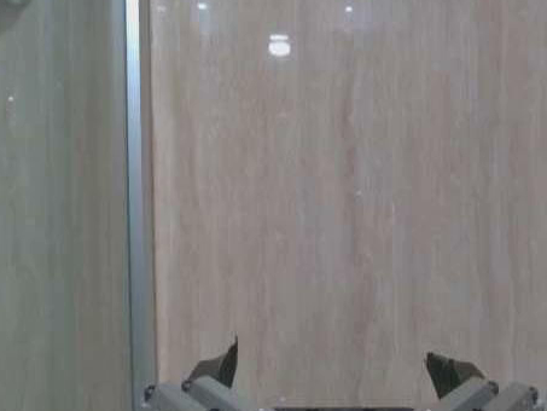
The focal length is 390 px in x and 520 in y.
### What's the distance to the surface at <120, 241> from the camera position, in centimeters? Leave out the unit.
65.6

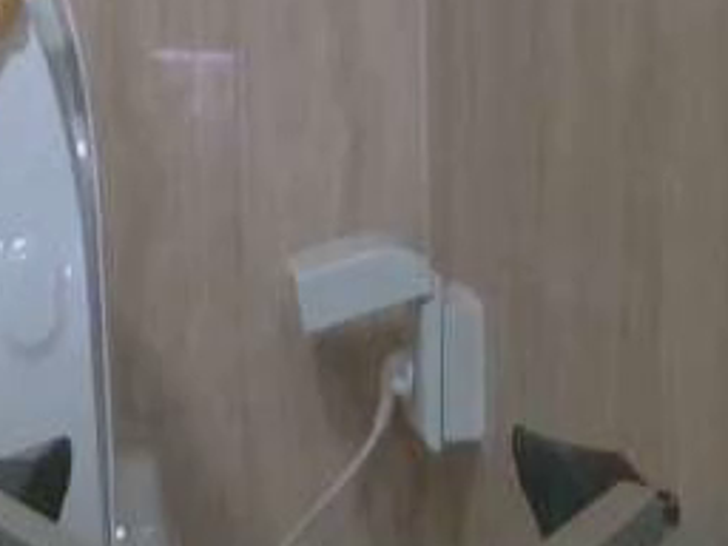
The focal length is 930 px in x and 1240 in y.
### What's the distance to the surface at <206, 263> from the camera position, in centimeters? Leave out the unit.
83.2

